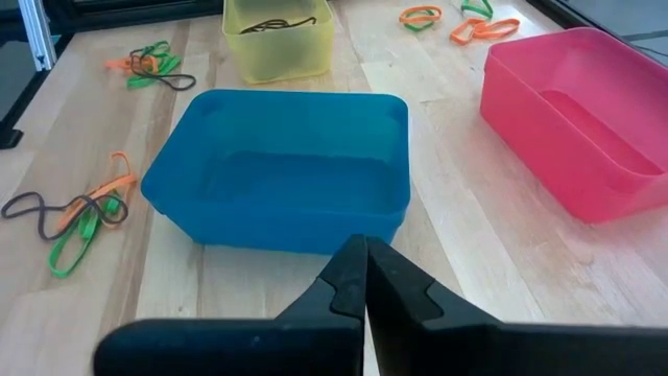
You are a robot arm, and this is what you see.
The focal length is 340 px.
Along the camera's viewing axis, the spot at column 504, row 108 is 32.4 centimetres out.
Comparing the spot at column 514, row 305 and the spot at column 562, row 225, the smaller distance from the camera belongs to the spot at column 514, row 305.
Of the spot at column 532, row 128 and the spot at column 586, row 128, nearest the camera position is the spot at column 532, row 128.
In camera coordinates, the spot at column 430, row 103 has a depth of 38.7 centimetres.
